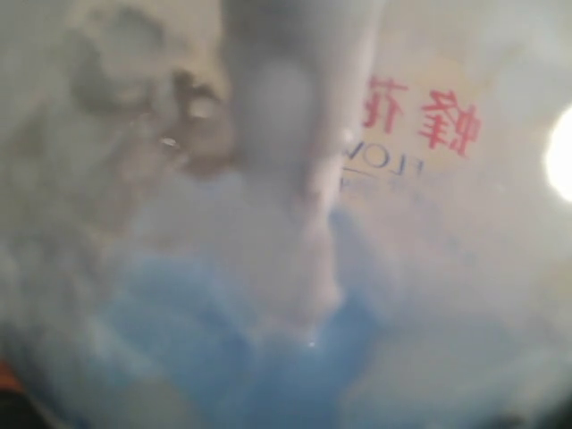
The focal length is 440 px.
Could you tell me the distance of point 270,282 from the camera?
0.17 metres
